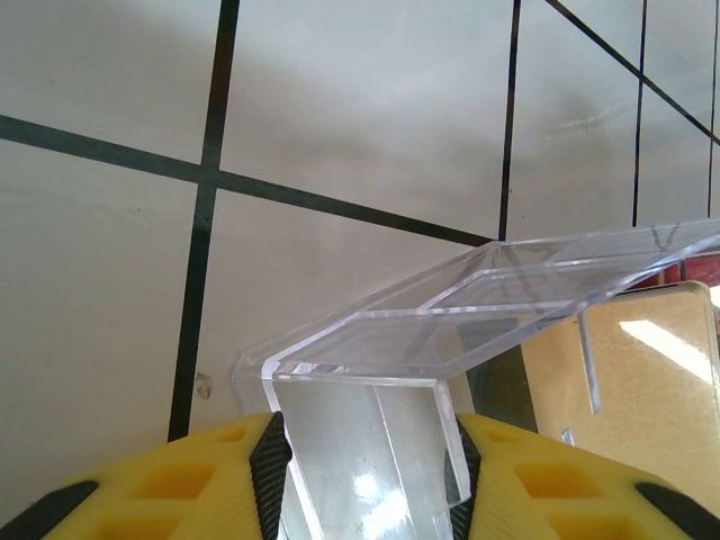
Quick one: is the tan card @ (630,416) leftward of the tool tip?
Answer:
no
